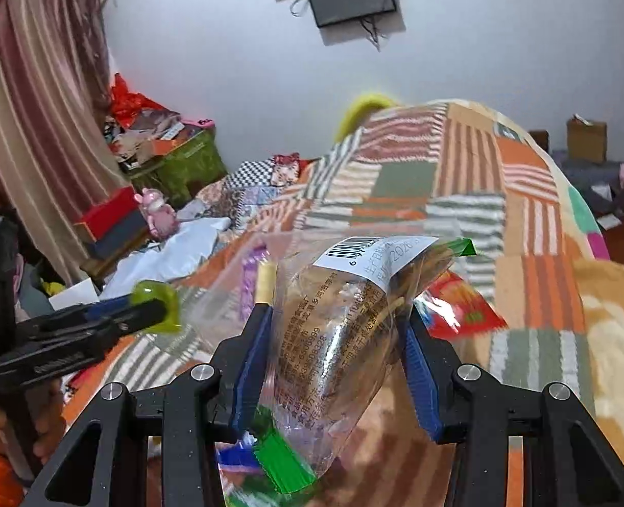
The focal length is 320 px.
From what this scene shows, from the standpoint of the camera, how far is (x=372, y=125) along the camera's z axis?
709 millimetres

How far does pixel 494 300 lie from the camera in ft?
0.942

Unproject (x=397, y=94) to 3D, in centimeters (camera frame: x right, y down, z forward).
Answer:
(41.9, -79.4, 140.0)

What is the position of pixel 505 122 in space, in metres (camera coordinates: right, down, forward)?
(0.495, -0.332, 0.649)

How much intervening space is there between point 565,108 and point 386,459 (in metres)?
1.767

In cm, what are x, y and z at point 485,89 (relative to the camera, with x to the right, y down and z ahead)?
(84.2, -79.5, 122.0)

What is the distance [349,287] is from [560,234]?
44.2 centimetres

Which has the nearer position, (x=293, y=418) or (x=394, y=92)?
(x=293, y=418)

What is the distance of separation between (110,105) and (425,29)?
2018 mm

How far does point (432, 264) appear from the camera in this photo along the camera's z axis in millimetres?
111

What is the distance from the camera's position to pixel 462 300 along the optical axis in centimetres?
18.9

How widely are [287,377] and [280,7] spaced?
1.734 metres

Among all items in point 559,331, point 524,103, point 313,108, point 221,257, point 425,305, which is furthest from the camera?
point 313,108

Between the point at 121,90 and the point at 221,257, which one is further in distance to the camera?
the point at 121,90

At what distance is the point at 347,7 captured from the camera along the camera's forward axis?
1.113 meters

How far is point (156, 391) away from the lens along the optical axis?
75 mm

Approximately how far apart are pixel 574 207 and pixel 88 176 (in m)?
2.115

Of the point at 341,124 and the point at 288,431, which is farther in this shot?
the point at 341,124

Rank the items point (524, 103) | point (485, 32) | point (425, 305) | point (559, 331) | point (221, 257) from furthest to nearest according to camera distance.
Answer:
point (524, 103) → point (485, 32) → point (221, 257) → point (559, 331) → point (425, 305)

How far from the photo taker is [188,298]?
459mm

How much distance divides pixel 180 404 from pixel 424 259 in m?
0.090

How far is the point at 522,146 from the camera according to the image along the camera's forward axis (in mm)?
545

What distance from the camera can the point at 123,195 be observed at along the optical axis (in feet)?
3.646
